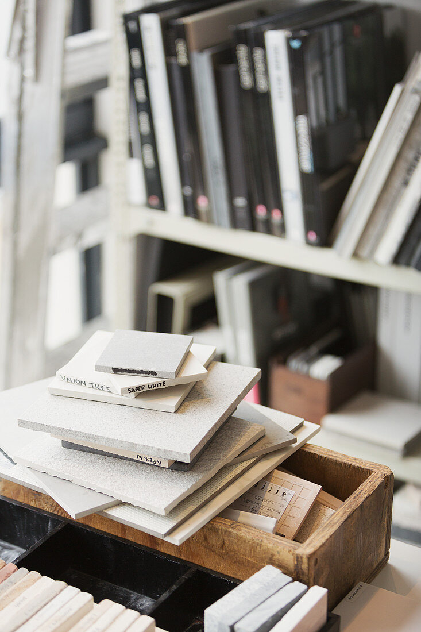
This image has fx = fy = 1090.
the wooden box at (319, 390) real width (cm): 13.1
